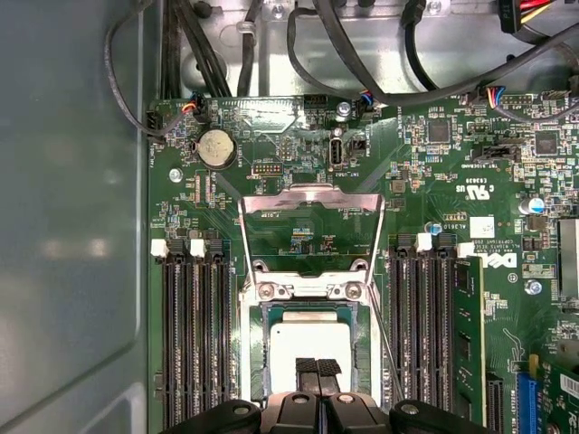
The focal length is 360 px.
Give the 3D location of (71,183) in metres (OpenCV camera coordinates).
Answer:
(-0.086, -0.015, 0.141)

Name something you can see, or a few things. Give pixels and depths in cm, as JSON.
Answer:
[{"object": "coin battery", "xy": [218, 147], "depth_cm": 19.4}]

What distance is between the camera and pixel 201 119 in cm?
19.8

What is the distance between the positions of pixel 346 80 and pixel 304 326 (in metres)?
0.144

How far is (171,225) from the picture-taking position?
0.201 meters

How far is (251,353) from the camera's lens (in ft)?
0.639

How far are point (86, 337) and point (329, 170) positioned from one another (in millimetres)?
141

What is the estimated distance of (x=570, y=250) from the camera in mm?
183

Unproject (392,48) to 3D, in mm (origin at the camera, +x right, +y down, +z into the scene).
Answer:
(61, -103, 212)

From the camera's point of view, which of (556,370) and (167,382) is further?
(167,382)

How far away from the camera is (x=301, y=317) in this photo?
18.9 cm

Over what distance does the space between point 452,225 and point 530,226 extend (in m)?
0.041

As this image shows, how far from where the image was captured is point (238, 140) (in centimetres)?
20.1

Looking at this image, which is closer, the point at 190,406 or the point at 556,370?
the point at 556,370

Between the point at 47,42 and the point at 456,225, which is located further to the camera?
the point at 456,225

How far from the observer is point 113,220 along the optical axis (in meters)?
0.171

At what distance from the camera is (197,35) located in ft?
0.690

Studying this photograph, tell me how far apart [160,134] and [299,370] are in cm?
13.5
